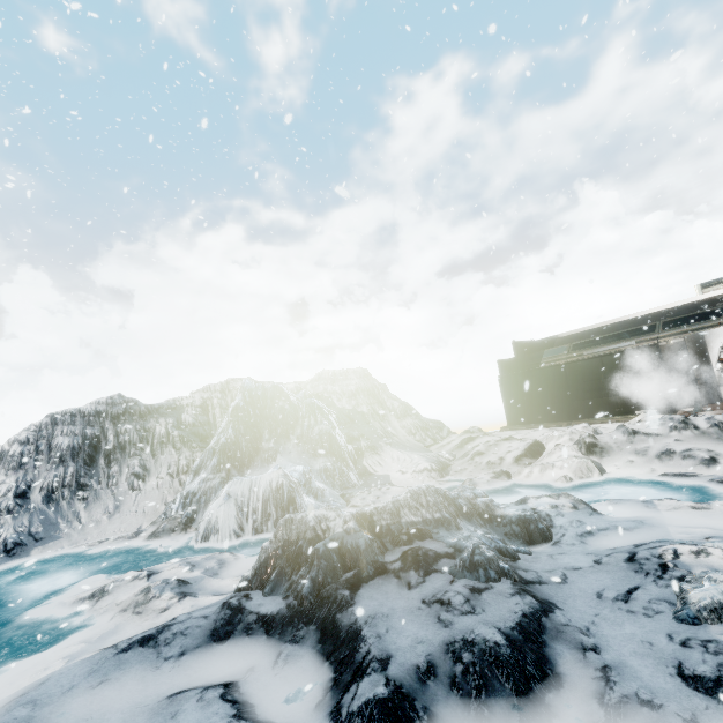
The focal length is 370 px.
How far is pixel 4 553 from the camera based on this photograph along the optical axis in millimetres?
10388

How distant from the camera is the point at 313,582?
486 cm

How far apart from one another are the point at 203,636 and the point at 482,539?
13.5ft

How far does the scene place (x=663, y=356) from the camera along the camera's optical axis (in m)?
14.6

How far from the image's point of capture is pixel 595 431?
1318 centimetres

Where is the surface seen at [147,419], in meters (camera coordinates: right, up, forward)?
(-9.78, -2.71, 16.76)

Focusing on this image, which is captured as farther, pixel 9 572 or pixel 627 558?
pixel 9 572

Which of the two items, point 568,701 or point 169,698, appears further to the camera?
point 169,698

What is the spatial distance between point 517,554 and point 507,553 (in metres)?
0.15

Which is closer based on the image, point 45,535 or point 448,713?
point 448,713

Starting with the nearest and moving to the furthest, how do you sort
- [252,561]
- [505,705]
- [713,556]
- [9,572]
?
[505,705] < [713,556] < [252,561] < [9,572]

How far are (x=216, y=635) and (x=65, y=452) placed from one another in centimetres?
1324

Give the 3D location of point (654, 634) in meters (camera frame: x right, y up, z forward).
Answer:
(2.74, -2.57, 3.46)

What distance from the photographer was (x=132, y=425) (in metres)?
16.1

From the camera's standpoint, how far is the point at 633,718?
278 centimetres

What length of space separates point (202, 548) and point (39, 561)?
17.1ft

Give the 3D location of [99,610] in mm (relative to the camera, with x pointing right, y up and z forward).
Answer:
(-4334, -4137, 6062)

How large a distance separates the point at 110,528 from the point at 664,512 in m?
15.1

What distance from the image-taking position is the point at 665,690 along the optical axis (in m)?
2.90

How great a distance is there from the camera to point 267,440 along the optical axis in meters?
15.1

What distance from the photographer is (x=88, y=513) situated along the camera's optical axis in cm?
1268

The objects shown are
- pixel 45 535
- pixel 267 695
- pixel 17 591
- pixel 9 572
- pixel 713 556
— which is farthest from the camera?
pixel 45 535

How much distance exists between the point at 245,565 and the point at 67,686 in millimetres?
3496
